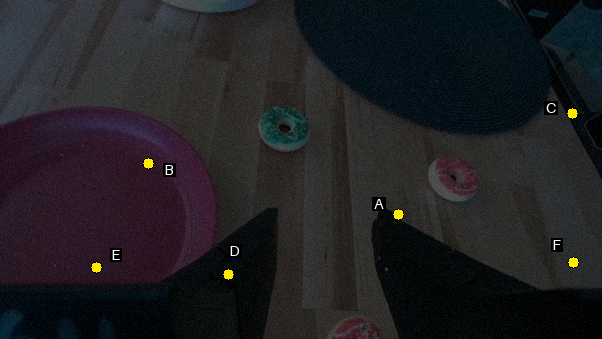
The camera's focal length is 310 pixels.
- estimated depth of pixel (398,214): 29 centimeters
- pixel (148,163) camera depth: 26 centimeters
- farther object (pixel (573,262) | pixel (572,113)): Pixel (572,113)
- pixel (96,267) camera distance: 21 centimeters
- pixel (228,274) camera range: 6 centimeters
